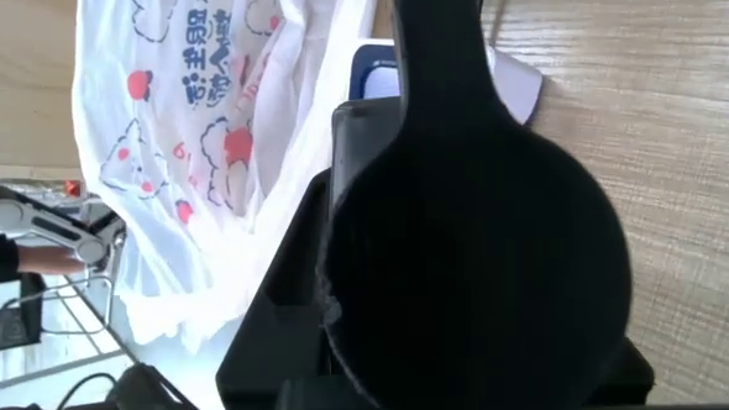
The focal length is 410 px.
### Farther one, the spot at pixel 12,83 or the spot at pixel 639,108?
the spot at pixel 12,83

### Farther one, the spot at pixel 690,151 or the spot at pixel 352,35?
the spot at pixel 352,35

### Farther one, the spot at pixel 641,301 or the spot at pixel 52,267?
the spot at pixel 52,267

### Tell me how far into the scene the spot at pixel 213,151 sits, measured from the camera.
16.6 inches

### Measure the straight-line distance from the spot at pixel 12,83 to the spot at pixel 690,151.
30.6 inches

### how far between the spot at pixel 52,267 and the spot at pixel 639,108
124.7 inches

### How much is the distance from the spot at pixel 352,35 to the spot at pixel 641,301?
9.2 inches

